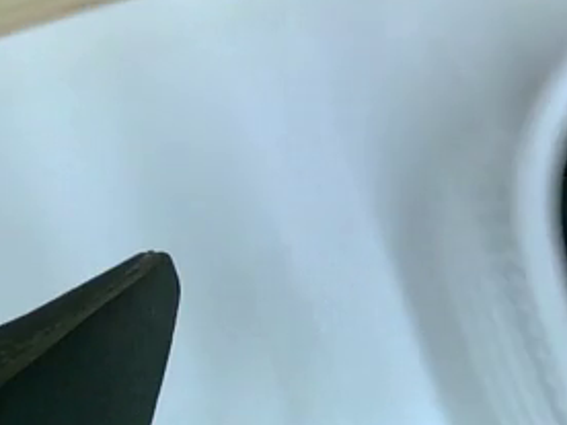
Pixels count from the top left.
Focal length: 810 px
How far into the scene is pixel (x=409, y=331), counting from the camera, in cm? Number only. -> 33
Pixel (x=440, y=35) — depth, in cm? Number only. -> 34
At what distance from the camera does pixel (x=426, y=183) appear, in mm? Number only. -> 332
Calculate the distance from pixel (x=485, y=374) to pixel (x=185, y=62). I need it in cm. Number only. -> 18
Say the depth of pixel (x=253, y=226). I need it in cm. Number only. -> 33
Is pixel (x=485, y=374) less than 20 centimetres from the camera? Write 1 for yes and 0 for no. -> 0
